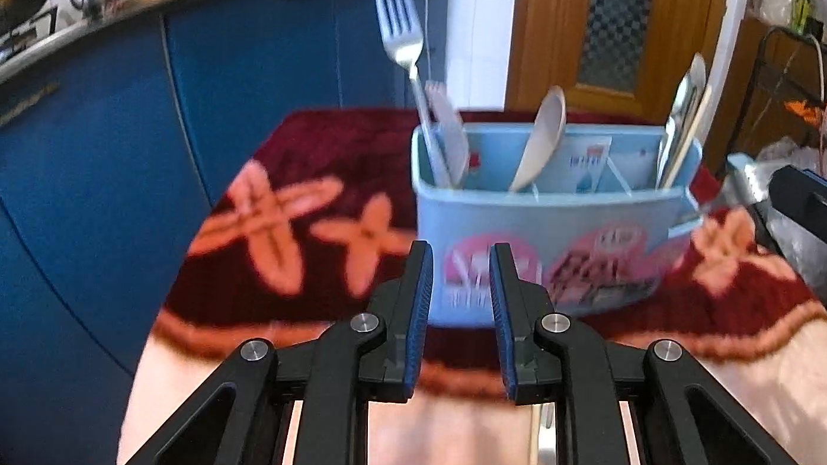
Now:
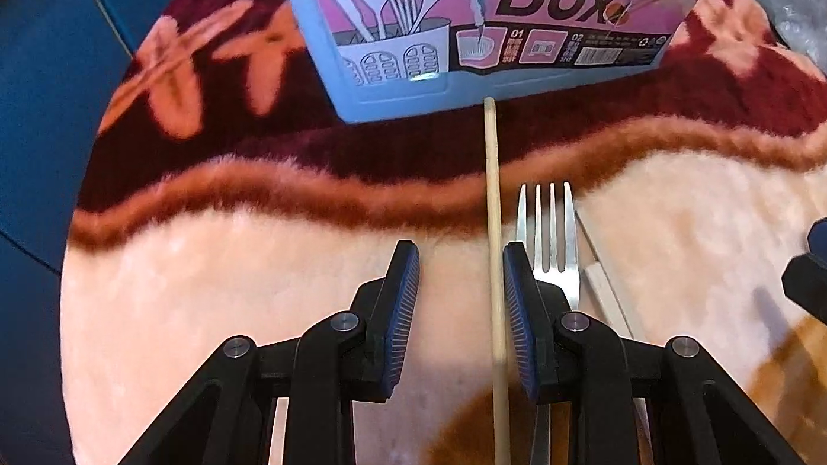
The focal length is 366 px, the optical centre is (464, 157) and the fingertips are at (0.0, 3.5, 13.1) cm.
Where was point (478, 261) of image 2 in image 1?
[518, 422]
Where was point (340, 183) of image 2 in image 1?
[429, 365]
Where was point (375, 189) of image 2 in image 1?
[453, 372]
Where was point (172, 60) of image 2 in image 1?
[268, 217]
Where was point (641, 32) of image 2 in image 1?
[640, 280]
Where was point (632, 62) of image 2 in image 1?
[632, 295]
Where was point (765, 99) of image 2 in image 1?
[732, 310]
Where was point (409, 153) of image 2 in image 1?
[478, 351]
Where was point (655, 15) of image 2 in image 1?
[651, 269]
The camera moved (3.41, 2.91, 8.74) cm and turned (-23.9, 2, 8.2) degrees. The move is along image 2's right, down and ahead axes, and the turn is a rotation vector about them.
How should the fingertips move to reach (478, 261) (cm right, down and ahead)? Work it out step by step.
Match in image 1: (518, 422)
Lens distortion: too large to triangulate
Depth: about 12.5 cm
Right of the camera = (x - centre x) * depth / focal length = (478 - 464) * 12.5 / 366 = 0.5 cm
Down from the camera = (y - centre y) * depth / focal length = (261 - 157) * 12.5 / 366 = 3.6 cm
From the fingertips = (right, down, depth) - fingertips = (0.5, 3.6, 12.5) - (0.0, 3.5, 13.1) = (0.5, 0.1, -0.6) cm
Would the fingertips close on that exact spot? yes
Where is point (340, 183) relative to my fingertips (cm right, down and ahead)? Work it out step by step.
Match in image 1: (429, 365)
Lens distortion: large, but it has little effect on this depth
With the camera's turn undone = (429, 365) rotated by (23.9, -2, -8.2) degrees = (437, 198)
Disparity in x = 437 - 340 = 97 px
Pixels from centre = 437 - 464 = -27 px
Depth = (focal length * move right - pixels from centre * move ahead) / disparity = (366 * 3.41 - (-27) * 8.74) / 97 = (1248.06 - (-235.98)) / 97 = 1484.04 / 97 = 15.3 cm
Right of the camera: about -5.5 cm
Down from the camera: about 1.2 cm
From the fingertips = (right, down, depth) - fingertips = (-5.5, 1.2, 15.3) - (0.0, 3.5, 13.1) = (-5.5, -2.3, 2.2) cm
Would the fingertips close on that exact spot? no
